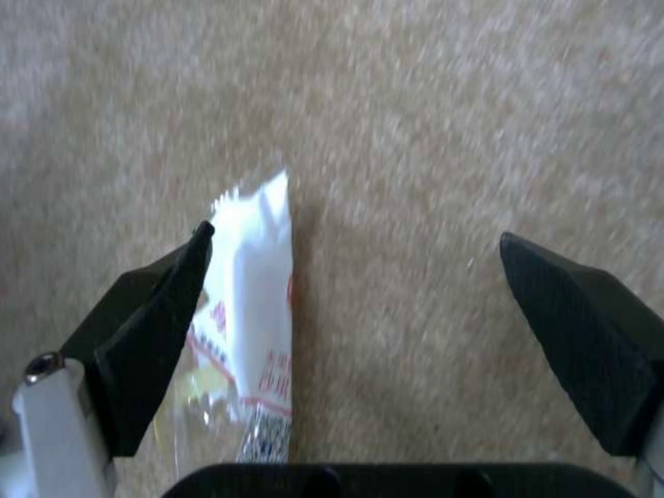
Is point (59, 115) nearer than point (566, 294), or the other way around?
point (566, 294)

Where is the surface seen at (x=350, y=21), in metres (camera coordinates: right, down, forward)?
(0.009, -0.093, 0.184)

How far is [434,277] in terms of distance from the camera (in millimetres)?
145

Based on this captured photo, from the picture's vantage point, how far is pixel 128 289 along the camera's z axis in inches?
3.41

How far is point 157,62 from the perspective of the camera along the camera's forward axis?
206mm

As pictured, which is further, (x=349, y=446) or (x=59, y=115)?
(x=59, y=115)

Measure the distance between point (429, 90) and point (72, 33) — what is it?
0.234 metres

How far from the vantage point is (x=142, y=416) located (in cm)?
8.1

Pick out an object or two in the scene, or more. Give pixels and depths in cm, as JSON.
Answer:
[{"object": "packet", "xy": [252, 305], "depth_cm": 14.3}]

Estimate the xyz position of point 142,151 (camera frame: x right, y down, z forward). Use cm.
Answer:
(-11.0, -4.1, 19.4)

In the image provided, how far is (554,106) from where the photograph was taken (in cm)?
15.9

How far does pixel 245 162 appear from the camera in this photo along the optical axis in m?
0.178

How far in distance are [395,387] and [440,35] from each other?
0.135m

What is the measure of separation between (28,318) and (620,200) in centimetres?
29.5

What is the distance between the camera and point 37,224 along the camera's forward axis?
194mm

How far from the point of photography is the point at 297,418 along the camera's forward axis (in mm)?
144

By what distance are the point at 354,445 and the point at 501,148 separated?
0.120m

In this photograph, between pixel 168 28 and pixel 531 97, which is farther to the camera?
pixel 168 28
